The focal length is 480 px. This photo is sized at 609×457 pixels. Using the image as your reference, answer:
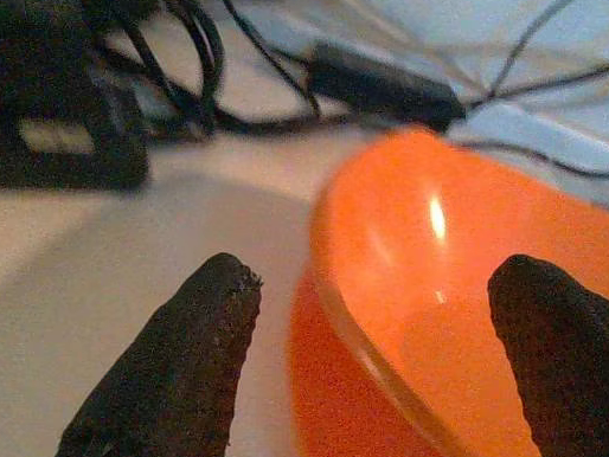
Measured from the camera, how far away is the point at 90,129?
0.728 ft

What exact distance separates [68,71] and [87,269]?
0.082m

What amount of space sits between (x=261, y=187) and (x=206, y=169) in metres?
0.032

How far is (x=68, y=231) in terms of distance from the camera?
204mm

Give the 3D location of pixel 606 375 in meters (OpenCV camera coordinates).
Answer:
(0.042, 0.021, 0.064)

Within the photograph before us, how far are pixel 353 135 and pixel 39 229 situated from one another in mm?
234

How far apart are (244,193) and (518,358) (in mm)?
196

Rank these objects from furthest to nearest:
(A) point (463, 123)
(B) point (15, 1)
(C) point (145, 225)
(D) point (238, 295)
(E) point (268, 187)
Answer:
(A) point (463, 123), (E) point (268, 187), (C) point (145, 225), (B) point (15, 1), (D) point (238, 295)

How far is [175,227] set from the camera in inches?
8.93

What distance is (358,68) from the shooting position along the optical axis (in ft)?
1.348

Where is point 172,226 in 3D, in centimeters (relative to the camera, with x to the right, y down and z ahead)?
(-6.1, 0.0, 22.7)

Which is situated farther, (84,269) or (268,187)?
(268,187)

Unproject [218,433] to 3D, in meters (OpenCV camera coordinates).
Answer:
(-0.014, 0.033, 0.076)

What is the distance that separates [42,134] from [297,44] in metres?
0.287

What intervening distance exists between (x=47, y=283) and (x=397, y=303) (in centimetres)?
13.6

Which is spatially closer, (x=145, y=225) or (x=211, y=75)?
(x=145, y=225)

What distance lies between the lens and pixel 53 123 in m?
0.214

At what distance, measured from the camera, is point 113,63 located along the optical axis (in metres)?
0.313

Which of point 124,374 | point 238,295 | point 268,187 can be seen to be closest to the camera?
point 124,374

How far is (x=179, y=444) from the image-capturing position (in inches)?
2.50

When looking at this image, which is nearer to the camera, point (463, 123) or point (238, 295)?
point (238, 295)

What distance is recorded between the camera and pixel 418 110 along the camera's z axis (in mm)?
421

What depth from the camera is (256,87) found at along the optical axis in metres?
0.384
